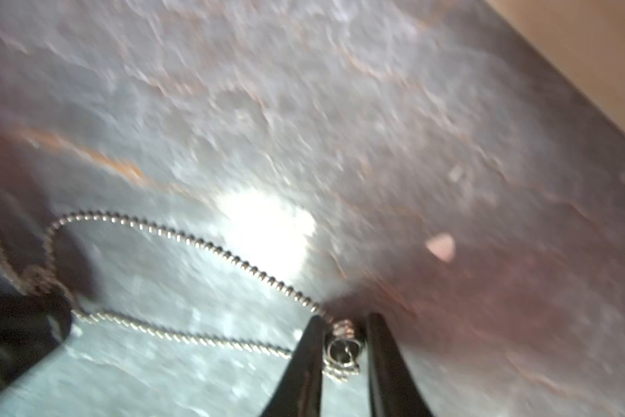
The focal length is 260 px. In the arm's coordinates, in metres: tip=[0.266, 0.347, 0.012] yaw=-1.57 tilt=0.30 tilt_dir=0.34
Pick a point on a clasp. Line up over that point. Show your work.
Clasp: pixel (342, 347)
Spot straight below the gripper: (345, 331)
Gap right in the image ≈ -0.001 m
Gap up in the image ≈ -0.006 m
Image right, in the arm's axes = (cos(yaw), sin(yaw)) = (cos(-1.57), sin(-1.57)) = (0.001, -1.000)
Image up, in the arm's axes = (-sin(yaw), cos(yaw)) = (1.000, 0.001)
Move = gap right × image right + gap up × image up = -0.001 × (0.001, -1.000) + (-0.006) × (1.000, 0.001) = (-0.006, 0.001) m
Target = tip + move = (0.266, 0.347) + (-0.006, 0.001) = (0.260, 0.348) m
Length of the move = √((-0.006)² + 0.001²) = 0.006 m
Already lined up (within 0.02 m)? 0.006 < 0.02, so yes
